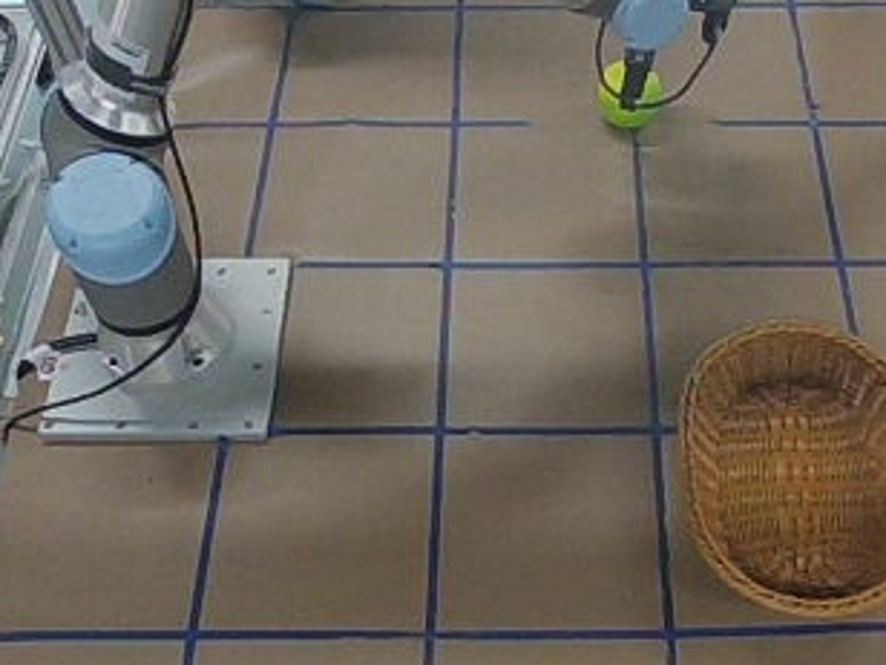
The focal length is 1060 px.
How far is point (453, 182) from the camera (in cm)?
136.2
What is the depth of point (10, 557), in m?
1.109
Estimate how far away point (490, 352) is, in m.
1.230
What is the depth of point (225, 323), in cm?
119.9
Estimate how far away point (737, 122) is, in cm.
141.5
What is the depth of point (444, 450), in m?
1.169
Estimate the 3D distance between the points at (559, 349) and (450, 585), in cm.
31.7
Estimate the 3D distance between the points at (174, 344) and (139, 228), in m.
0.152
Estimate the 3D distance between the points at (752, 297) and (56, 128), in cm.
78.6
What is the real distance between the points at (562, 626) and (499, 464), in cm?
19.9
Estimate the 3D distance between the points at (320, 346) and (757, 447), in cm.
51.4
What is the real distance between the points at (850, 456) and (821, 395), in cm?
8.3
